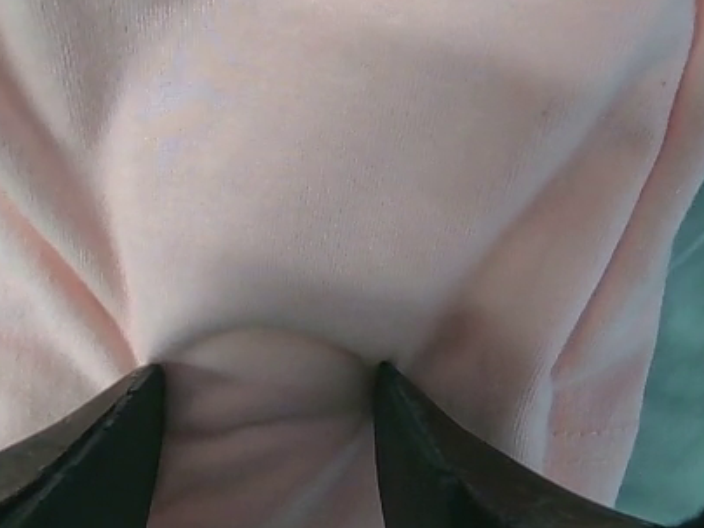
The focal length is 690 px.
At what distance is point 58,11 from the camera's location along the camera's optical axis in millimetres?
123

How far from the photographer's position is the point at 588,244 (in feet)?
0.439

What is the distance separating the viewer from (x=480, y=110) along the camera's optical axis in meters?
0.128

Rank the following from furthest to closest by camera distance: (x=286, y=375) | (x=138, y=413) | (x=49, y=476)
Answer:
(x=286, y=375)
(x=138, y=413)
(x=49, y=476)

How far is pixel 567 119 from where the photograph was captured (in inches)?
5.03

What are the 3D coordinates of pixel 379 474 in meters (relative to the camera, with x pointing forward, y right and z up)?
(0.146, 0.006, -0.045)

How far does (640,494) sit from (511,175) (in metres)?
0.084

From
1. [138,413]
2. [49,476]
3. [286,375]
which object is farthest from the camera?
[286,375]

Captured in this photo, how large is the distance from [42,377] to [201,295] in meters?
0.047

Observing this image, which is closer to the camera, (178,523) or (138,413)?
(138,413)

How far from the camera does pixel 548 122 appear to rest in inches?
5.03

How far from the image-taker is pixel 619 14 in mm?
122

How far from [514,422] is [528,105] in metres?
0.063

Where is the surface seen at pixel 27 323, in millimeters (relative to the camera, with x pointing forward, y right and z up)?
(149, -74, -13)

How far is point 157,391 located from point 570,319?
0.085 metres

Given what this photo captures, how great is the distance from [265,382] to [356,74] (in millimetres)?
66

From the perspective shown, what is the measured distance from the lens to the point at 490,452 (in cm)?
9.9

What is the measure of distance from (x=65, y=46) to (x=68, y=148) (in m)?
0.020

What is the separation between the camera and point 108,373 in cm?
15.0

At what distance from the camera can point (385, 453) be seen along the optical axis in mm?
129

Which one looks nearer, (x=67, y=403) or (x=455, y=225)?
(x=455, y=225)

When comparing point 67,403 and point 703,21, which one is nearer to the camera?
point 703,21

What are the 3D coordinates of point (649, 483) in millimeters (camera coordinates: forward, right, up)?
(159, 67, -50)
